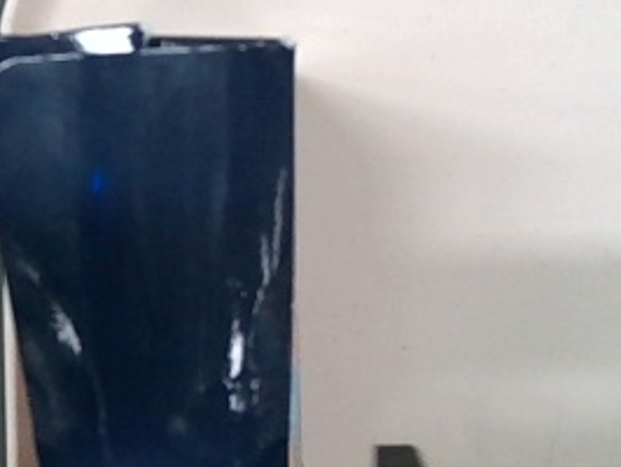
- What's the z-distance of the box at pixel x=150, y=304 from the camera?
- About 131 millimetres
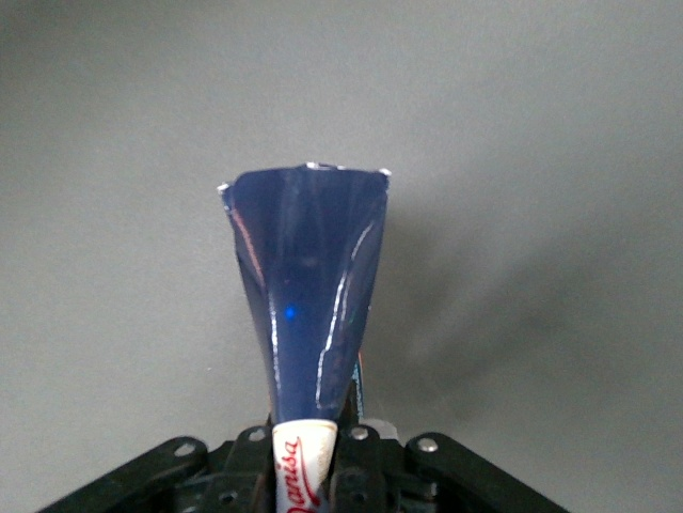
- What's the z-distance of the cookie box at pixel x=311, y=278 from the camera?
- About 118 millimetres
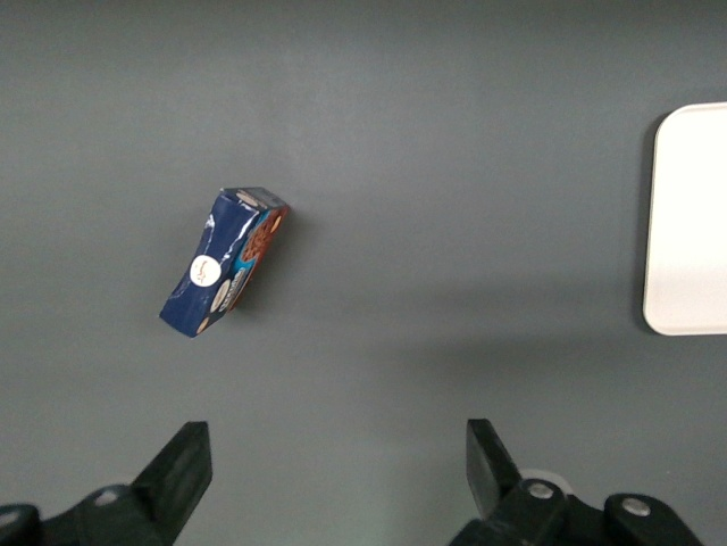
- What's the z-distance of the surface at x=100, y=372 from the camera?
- About 489 millimetres
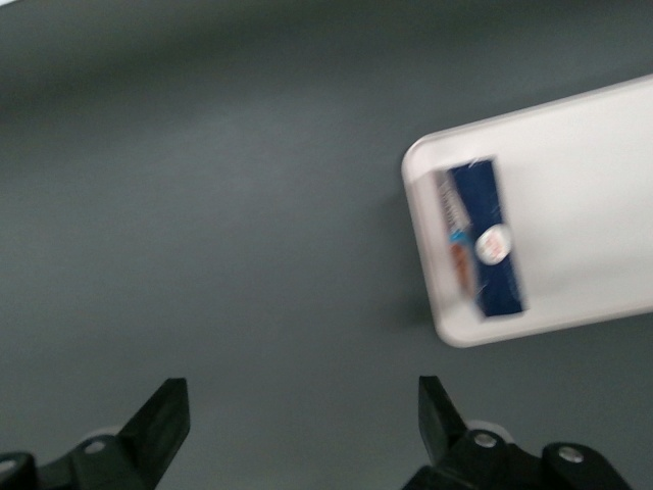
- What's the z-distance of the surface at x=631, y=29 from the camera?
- About 396 millimetres
